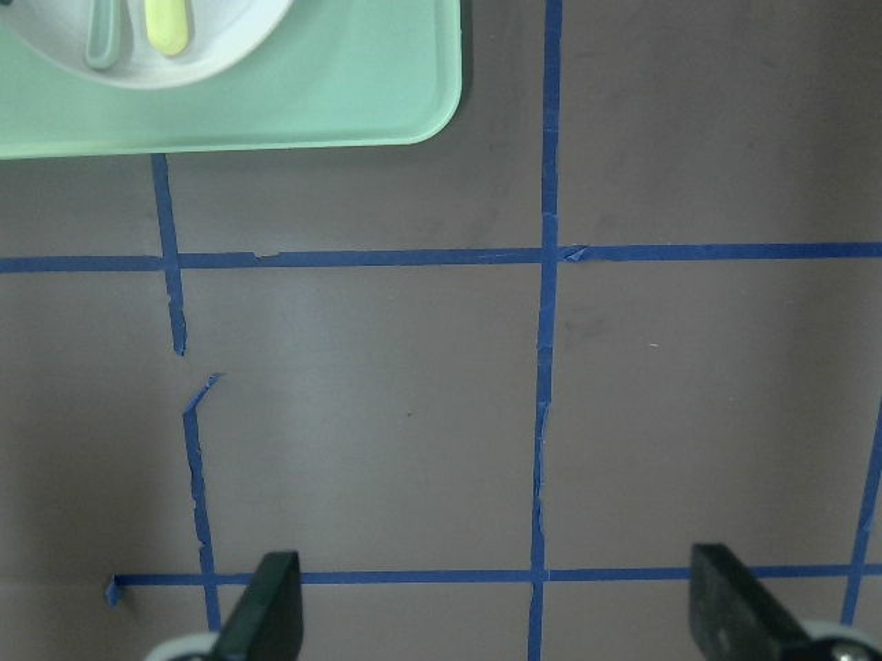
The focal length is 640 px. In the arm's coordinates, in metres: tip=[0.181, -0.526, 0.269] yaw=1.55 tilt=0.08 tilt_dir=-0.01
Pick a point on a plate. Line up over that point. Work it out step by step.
Plate: at (228, 28)
Where the gripper would land: (464, 343)
Offset right in the picture: about -0.135 m
Offset up in the picture: about 0.196 m
Picture right, in the arm's axes = (cos(yaw), sin(yaw)) = (cos(1.55), sin(1.55)) = (0.021, 1.000)
Picture up, in the arm's axes = (-sin(yaw), cos(yaw)) = (-1.000, 0.021)
Move = offset right * picture right + offset up * picture up = -0.135 * (0.021, 1.000) + 0.196 * (-1.000, 0.021) = (-0.199, -0.131) m
Target = tip + move = (0.181, -0.526) + (-0.199, -0.131) = (-0.018, -0.657) m
Distance to move = sqrt((-0.199)^2 + (-0.131)^2) = 0.238 m
Lined up before the move (within 0.02 m)? 0.238 >= 0.02, so no
